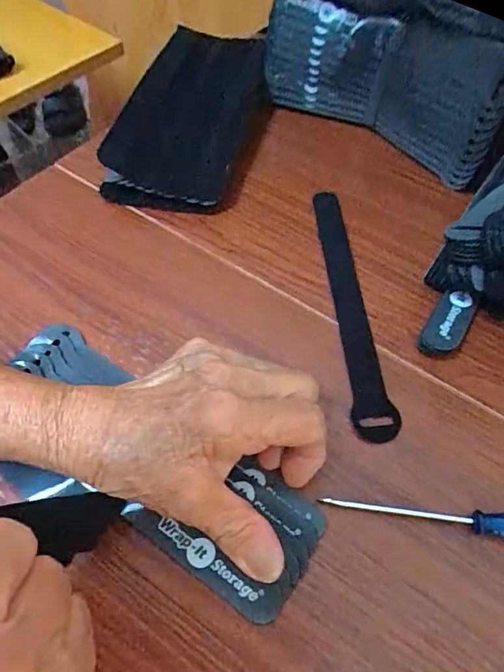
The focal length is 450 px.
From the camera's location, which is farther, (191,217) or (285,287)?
(191,217)

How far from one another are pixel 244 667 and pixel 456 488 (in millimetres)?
131

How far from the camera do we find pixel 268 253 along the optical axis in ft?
1.02

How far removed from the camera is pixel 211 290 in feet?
1.00

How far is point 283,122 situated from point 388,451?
1.006ft

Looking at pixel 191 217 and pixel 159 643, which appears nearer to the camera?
pixel 159 643

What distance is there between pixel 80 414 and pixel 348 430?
0.14 m

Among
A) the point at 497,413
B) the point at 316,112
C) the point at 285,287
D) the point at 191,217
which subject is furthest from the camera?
the point at 316,112

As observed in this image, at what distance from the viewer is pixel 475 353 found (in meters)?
0.26

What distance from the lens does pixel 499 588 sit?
0.644 feet

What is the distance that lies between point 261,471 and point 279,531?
0.03 meters

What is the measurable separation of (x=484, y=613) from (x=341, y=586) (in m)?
0.07

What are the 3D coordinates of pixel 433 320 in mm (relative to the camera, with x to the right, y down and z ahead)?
(111, -9, 271)

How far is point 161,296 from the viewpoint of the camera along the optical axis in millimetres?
302

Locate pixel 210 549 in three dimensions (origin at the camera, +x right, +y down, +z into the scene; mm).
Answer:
(-19, 100, 206)

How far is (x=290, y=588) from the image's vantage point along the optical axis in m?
0.20

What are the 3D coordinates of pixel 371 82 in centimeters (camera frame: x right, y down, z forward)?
(9.5, -20.0, 36.4)

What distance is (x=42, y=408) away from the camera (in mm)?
198

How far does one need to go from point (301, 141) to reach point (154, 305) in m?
0.20

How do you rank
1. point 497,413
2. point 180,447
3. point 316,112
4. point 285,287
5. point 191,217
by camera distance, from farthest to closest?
1. point 316,112
2. point 191,217
3. point 285,287
4. point 497,413
5. point 180,447

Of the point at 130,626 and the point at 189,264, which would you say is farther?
the point at 189,264

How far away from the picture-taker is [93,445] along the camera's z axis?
19.0 cm

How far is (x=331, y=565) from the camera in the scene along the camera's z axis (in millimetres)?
205
